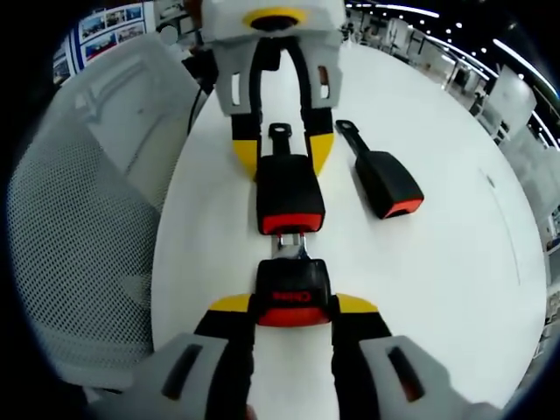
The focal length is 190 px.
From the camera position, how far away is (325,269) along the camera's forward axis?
0.124m

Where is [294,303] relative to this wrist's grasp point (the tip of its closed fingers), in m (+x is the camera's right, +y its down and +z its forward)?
(0.001, -0.007, -0.020)

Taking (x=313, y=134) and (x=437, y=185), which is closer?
(x=313, y=134)

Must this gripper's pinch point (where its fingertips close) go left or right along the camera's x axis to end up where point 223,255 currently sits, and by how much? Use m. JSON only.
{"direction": "left", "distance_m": 0.053}

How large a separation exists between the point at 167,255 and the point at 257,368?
0.118 m

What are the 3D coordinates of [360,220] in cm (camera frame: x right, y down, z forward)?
(6.8, 0.5, 15.9)

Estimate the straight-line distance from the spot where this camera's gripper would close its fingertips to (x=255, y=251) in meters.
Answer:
0.046

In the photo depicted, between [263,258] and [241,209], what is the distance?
0.160 feet

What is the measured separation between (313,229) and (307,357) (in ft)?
0.327

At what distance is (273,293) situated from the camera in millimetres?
110

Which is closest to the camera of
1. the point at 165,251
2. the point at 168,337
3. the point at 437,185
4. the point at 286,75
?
the point at 168,337

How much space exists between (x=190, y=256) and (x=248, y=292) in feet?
0.187

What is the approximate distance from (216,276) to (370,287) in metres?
0.122

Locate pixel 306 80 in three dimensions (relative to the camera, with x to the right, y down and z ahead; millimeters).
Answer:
(16, -100, 112)

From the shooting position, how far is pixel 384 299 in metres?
0.125

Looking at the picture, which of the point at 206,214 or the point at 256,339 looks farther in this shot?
the point at 206,214

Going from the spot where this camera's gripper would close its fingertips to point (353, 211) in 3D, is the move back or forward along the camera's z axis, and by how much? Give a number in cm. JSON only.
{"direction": "forward", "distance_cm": 3.8}

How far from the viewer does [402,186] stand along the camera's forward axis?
0.468 feet

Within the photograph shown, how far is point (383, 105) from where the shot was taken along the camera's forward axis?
28.7cm

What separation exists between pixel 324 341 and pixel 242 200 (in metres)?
0.136

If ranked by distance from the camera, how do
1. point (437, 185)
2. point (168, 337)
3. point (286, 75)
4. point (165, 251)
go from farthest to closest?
point (286, 75) → point (437, 185) → point (165, 251) → point (168, 337)

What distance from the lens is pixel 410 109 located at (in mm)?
303

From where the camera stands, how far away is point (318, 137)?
14.1cm

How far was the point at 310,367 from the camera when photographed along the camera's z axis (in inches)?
3.92

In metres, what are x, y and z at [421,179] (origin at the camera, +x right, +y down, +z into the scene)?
(0.176, -0.045, 0.191)

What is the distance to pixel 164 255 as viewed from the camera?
0.135 metres
